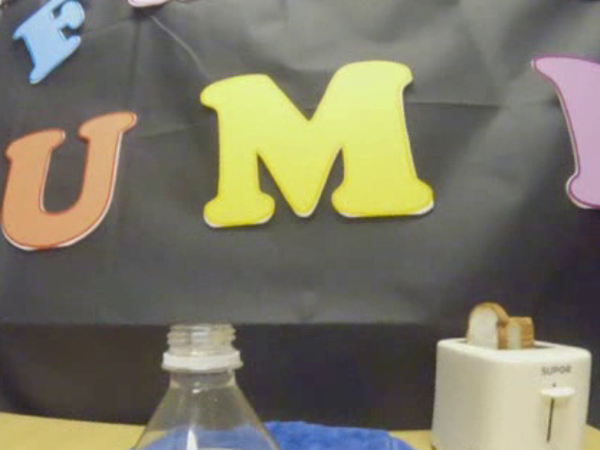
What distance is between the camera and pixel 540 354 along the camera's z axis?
1.263 ft

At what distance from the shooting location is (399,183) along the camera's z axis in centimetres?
68.5

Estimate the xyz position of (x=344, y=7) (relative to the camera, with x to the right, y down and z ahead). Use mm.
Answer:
(103, -509, 837)

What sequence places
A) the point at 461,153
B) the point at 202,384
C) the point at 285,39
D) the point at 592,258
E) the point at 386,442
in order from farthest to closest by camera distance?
1. the point at 285,39
2. the point at 461,153
3. the point at 592,258
4. the point at 386,442
5. the point at 202,384

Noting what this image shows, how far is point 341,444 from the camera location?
48.3 centimetres

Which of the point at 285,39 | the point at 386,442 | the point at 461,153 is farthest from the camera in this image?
the point at 285,39

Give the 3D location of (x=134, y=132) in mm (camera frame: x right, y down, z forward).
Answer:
(-311, -219, 855)

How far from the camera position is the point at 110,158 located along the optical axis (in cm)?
84.7

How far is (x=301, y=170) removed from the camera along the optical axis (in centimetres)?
73.2

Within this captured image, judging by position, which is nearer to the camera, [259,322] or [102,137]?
[259,322]

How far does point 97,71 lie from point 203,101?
346mm

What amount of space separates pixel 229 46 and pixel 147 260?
20.26 inches

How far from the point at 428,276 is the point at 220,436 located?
52.9 centimetres

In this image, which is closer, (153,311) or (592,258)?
(592,258)

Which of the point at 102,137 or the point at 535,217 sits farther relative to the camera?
the point at 102,137

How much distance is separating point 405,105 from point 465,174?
16.3cm

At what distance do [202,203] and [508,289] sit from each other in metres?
0.50

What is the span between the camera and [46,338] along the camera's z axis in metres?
0.75

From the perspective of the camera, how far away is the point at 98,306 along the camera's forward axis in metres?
0.74

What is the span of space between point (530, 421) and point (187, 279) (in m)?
0.55

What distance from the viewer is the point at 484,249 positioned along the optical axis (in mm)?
623

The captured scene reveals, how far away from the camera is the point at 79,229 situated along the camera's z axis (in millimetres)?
809

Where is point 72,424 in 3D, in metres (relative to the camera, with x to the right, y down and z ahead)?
(-0.373, 0.357, 0.620)
